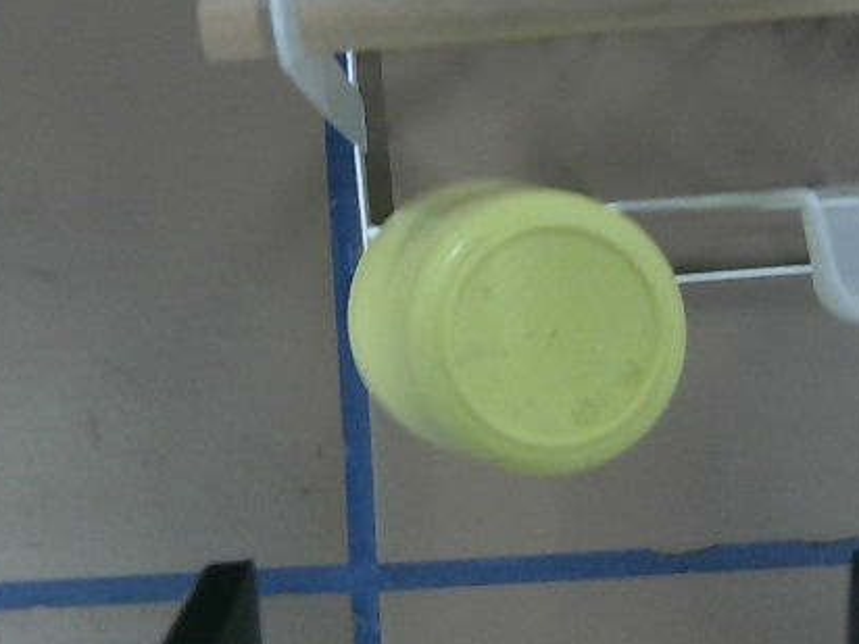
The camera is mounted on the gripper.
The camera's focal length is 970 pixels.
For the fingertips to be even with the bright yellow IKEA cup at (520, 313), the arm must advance 3.6 cm.
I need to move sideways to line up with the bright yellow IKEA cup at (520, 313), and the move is 0.3 cm left.
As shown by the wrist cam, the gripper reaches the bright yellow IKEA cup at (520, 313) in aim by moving up.
